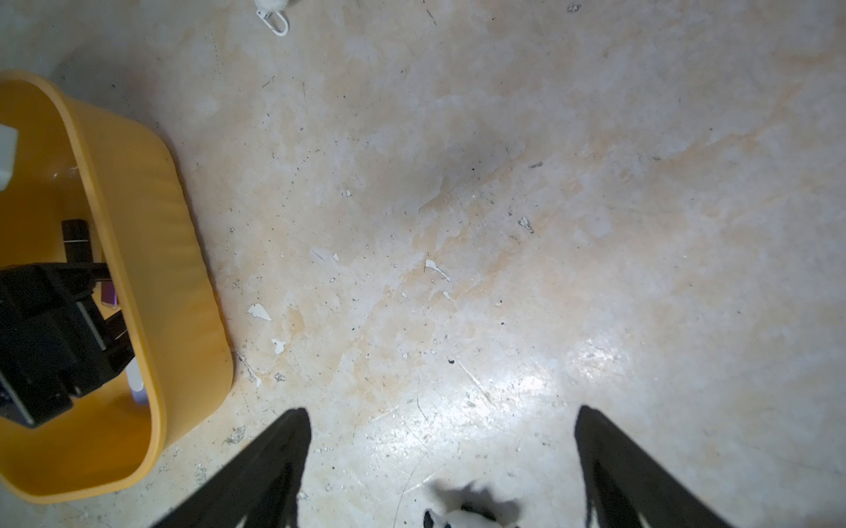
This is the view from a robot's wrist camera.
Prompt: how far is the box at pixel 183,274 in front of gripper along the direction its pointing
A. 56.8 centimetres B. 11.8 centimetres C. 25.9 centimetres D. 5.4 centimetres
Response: B. 11.8 centimetres

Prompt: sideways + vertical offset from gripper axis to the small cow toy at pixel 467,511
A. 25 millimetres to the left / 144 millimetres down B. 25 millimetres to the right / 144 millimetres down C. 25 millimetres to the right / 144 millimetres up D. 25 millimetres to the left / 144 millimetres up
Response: B. 25 millimetres to the right / 144 millimetres down

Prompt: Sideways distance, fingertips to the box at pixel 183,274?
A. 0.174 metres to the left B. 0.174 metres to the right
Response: A. 0.174 metres to the left

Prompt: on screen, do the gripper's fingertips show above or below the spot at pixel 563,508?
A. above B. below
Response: A. above

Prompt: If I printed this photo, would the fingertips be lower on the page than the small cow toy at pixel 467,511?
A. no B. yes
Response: A. no

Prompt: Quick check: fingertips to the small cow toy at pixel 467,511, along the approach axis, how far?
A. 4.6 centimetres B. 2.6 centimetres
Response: A. 4.6 centimetres

